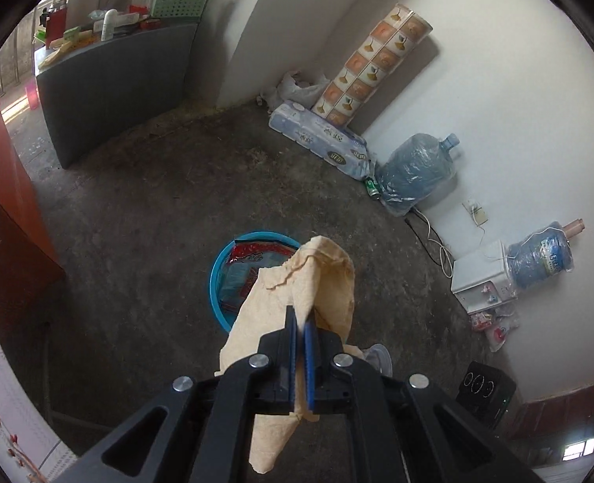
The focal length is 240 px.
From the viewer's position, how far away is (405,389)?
6.2 cm

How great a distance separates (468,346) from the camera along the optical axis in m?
1.087

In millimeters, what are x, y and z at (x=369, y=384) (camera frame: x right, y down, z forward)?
(23, 44, 63)

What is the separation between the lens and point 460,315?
113.9 cm

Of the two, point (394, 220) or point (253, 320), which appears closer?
point (253, 320)

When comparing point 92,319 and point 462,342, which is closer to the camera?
point 92,319

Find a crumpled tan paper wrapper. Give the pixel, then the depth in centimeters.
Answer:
[296, 290], 11.8 centimeters

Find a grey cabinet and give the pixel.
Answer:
(115, 82)

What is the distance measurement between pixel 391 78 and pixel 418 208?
75.3 centimetres

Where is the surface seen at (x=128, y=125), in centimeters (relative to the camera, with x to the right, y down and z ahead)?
(-62.6, -44.6, 66.7)

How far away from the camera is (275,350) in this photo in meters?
0.084

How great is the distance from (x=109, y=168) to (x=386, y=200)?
46.23 inches

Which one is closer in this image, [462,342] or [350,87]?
[350,87]

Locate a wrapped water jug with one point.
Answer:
(417, 172)

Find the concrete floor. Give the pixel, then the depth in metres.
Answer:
[146,212], 0.619 metres

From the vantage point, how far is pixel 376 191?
1.087 metres

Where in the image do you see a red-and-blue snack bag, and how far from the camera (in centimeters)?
(252, 255), 51.2 centimeters

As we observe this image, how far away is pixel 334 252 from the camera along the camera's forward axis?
13.0 centimetres

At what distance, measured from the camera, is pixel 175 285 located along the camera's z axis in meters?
0.582

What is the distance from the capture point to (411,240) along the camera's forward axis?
3.749 ft

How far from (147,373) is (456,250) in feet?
5.331

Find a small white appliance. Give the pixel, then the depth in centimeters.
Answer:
(484, 274), 99.6 centimeters

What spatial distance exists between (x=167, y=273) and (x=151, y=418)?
62.2cm
